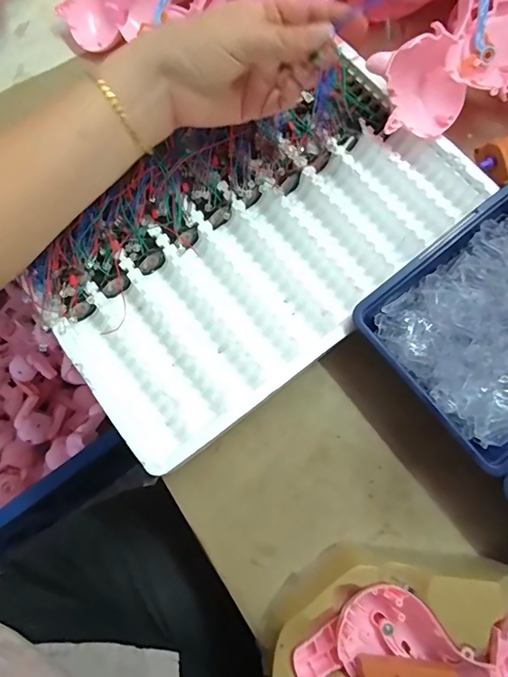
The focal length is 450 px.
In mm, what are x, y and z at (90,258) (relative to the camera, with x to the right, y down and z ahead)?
(-124, -61, 339)

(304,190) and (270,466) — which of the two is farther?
(304,190)

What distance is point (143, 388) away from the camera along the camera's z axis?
0.349m

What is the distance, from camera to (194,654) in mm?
362

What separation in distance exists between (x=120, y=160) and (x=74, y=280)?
0.095 metres

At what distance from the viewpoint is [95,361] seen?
33.3 cm

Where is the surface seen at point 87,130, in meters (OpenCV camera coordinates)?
(-0.100, -0.125, 0.265)

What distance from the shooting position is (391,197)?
1.301 feet

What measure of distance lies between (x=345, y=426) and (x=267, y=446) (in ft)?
0.204

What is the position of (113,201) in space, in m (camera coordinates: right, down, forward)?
(-0.107, -0.105, 0.341)

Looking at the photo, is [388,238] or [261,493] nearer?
[261,493]

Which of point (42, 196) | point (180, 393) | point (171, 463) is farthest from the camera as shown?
point (180, 393)

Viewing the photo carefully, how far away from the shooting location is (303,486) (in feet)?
1.153

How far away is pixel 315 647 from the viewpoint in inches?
11.89

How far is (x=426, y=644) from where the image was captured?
0.300 m

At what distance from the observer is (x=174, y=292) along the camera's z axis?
366 millimetres

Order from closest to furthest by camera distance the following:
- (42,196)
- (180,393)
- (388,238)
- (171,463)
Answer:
(42,196), (171,463), (180,393), (388,238)

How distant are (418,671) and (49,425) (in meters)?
0.765

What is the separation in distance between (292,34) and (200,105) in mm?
74

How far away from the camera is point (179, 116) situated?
0.978 ft

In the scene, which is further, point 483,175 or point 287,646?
point 483,175

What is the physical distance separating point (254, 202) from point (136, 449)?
8.82 inches

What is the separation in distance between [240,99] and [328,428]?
249 millimetres
